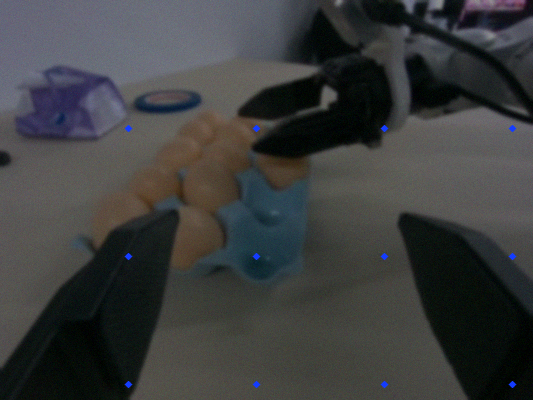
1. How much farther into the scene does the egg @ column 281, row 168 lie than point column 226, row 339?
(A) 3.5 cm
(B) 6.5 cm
(B) 6.5 cm
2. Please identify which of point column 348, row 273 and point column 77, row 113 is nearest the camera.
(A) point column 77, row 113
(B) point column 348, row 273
(B) point column 348, row 273
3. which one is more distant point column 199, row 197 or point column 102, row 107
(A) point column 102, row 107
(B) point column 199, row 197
(A) point column 102, row 107
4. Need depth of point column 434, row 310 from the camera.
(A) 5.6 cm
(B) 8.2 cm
(B) 8.2 cm
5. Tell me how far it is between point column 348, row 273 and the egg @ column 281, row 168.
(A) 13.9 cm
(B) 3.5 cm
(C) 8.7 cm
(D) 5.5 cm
(C) 8.7 cm
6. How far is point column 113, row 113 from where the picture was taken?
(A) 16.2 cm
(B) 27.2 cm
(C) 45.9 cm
(C) 45.9 cm
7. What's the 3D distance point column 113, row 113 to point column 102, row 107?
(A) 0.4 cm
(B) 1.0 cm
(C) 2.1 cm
(C) 2.1 cm
